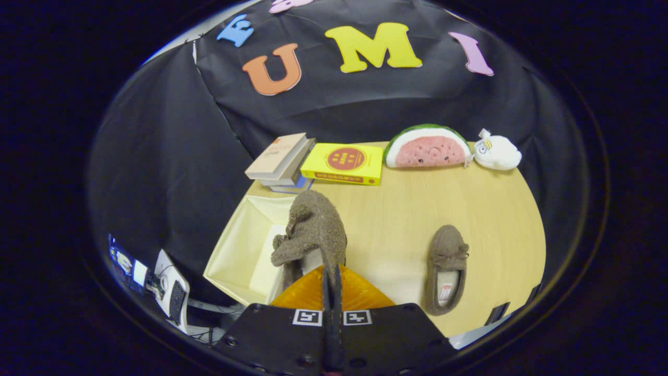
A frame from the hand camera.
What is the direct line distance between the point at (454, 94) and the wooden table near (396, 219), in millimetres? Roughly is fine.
Taking depth into account, the point at (454, 94) and the wooden table near (396, 219) are 695 mm apart.

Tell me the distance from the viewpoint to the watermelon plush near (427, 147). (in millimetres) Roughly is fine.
In camera coordinates, the watermelon plush near (427, 147) has a depth of 447 mm.

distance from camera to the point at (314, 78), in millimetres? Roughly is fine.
The estimated depth of the point at (314, 78) from the camera is 595 mm.

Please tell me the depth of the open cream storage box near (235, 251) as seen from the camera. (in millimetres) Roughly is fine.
Relative to the camera, the open cream storage box near (235, 251) sits at a depth of 330 mm.

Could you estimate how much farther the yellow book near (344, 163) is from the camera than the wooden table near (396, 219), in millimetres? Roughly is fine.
The front-to-back separation from the wooden table near (396, 219) back to the yellow book near (344, 163) is 131 mm.

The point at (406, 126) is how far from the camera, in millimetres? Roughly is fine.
The camera is separated from the point at (406, 126) by 696 mm.

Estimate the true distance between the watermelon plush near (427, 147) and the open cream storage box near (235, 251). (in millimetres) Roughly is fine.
In the real scene, the watermelon plush near (427, 147) and the open cream storage box near (235, 251) are separated by 627 mm, point to point.

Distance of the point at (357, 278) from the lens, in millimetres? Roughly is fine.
The scene depth at the point at (357, 278) is 111 mm.

